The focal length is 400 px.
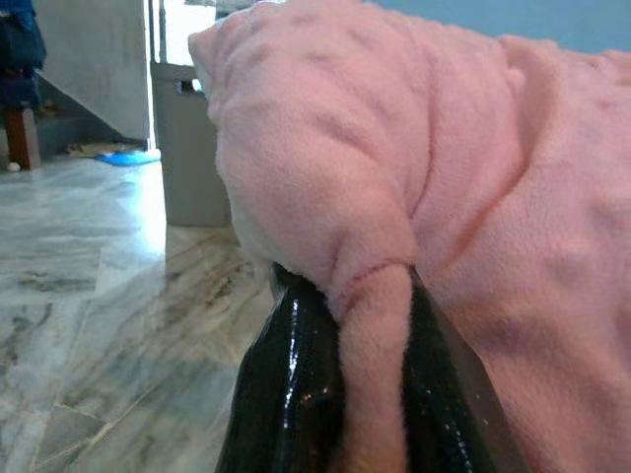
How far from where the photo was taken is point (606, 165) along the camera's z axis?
104 mm

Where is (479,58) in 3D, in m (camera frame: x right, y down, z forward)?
(0.052, -0.059, 0.128)

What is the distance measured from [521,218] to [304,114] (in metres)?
0.057

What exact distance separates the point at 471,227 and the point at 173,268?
1103 millimetres

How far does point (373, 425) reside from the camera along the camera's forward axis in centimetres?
5.8

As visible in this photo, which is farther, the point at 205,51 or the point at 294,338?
the point at 205,51

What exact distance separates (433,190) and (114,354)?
0.828m

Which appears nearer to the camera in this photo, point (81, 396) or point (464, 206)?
point (464, 206)

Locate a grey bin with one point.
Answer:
(188, 148)

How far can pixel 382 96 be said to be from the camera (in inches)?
3.70

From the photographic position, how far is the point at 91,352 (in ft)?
2.525

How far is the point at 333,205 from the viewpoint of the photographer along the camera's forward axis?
0.226ft

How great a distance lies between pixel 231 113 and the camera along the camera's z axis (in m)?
0.089

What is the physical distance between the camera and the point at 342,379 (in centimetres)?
6.0

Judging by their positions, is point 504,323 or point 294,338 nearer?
point 294,338

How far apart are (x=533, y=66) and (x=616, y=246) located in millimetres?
68

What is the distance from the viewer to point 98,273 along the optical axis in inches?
40.81

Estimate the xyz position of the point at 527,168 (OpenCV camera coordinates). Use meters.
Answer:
(0.054, -0.018, 0.103)
